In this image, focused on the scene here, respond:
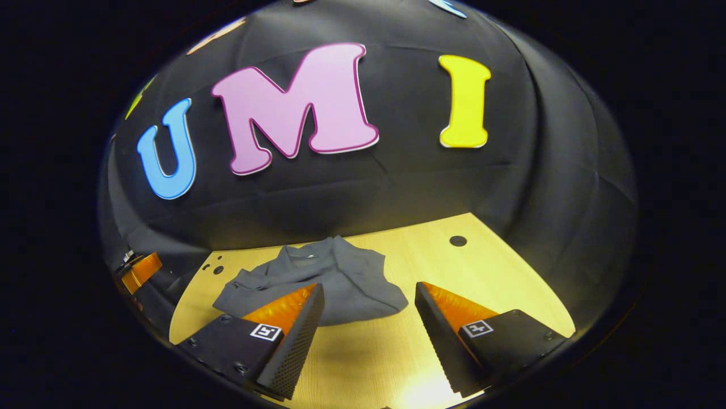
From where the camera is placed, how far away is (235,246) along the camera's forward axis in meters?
0.549

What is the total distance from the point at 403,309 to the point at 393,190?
0.328 metres

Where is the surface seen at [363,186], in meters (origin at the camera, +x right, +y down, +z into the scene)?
(-0.001, -0.065, 0.447)

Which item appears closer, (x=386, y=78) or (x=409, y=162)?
(x=386, y=78)

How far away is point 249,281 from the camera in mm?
417

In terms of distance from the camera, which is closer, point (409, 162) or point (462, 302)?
point (462, 302)

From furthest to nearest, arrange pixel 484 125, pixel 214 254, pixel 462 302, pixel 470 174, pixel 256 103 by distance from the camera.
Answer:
pixel 214 254
pixel 470 174
pixel 484 125
pixel 256 103
pixel 462 302

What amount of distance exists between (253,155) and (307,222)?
256 millimetres

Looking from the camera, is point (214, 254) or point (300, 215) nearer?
point (300, 215)

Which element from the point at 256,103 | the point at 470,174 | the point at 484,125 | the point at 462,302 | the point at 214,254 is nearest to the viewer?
the point at 462,302

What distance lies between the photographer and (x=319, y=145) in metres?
0.357

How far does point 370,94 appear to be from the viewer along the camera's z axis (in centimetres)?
31.2

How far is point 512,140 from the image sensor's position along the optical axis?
0.409m

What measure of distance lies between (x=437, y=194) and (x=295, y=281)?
0.481 m

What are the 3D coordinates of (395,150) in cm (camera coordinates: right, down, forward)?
(7.1, -15.5, 40.0)

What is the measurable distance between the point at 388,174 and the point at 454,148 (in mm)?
197

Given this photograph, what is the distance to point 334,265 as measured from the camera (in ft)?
1.491

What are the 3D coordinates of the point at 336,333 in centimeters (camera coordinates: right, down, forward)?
(-5.3, 26.8, 27.0)

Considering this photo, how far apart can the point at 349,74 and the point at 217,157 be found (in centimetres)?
37.7

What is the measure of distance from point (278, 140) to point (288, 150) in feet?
0.117

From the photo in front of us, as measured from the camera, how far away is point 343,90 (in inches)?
11.70

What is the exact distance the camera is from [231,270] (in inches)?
18.50

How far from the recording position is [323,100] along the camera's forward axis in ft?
0.995
